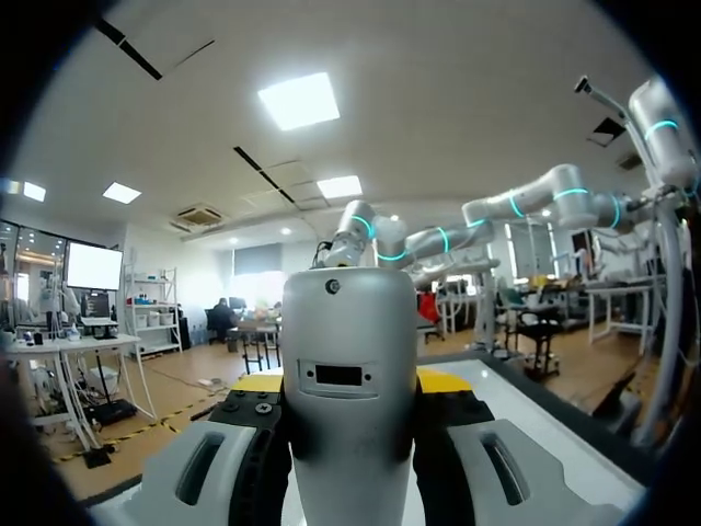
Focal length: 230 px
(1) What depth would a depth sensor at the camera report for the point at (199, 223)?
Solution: ~3.82 m
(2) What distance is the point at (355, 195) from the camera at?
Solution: ~3.71 m
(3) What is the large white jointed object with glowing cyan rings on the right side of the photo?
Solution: A robotic arm
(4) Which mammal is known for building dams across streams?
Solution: The beaver
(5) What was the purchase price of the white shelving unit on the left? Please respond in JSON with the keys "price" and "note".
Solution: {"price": null, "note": "The purchase price cannot be determined from the photo."}
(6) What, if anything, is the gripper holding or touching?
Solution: The gripper does not appear to be holding any object.
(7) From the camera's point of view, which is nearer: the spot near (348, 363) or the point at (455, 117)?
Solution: The spot near (348, 363)
